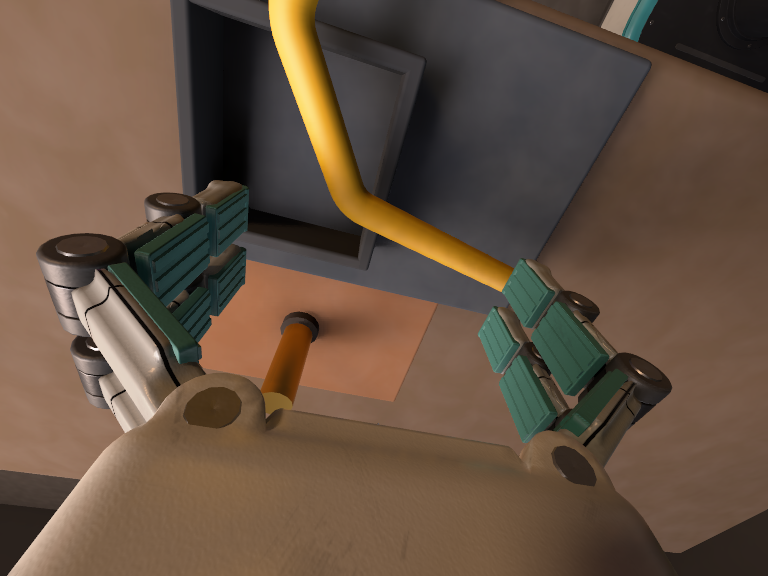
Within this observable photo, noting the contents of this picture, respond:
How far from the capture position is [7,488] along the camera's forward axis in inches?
81.67

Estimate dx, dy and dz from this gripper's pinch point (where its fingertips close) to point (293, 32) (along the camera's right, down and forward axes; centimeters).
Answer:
(-2.9, -8.0, -3.9)

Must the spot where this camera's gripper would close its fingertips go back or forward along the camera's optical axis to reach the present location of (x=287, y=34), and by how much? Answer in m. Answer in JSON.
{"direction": "back", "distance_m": 0.038}

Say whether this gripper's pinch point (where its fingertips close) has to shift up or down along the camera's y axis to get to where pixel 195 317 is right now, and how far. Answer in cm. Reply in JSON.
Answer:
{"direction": "down", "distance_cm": 1.8}

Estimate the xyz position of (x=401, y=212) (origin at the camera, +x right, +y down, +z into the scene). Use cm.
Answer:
(0.8, -3.6, 15.3)

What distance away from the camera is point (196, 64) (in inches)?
5.66

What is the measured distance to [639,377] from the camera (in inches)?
3.42

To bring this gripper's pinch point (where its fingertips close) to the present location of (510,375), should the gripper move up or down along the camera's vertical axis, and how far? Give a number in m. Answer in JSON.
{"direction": "down", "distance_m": 0.045}

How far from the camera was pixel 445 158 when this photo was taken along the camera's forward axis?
194mm

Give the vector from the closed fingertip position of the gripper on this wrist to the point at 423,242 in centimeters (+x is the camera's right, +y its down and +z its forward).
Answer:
(2.2, -1.4, 0.9)

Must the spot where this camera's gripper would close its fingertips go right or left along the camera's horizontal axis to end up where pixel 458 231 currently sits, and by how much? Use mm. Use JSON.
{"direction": "right", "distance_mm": 54}

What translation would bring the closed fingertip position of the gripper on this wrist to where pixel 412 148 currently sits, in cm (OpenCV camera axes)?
(1.9, -7.5, 4.2)

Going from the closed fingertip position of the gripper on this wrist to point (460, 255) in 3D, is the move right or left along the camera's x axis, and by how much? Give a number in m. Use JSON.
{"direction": "right", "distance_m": 0.042}

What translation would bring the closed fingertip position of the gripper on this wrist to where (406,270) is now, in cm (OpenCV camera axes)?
(1.9, -0.5, 8.7)

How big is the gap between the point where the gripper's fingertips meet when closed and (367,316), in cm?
13.0

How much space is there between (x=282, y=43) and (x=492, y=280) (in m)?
0.14

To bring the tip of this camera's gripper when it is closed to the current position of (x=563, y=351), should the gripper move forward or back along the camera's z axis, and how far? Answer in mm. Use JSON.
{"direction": "back", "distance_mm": 42}

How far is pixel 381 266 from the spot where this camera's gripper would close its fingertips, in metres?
0.09
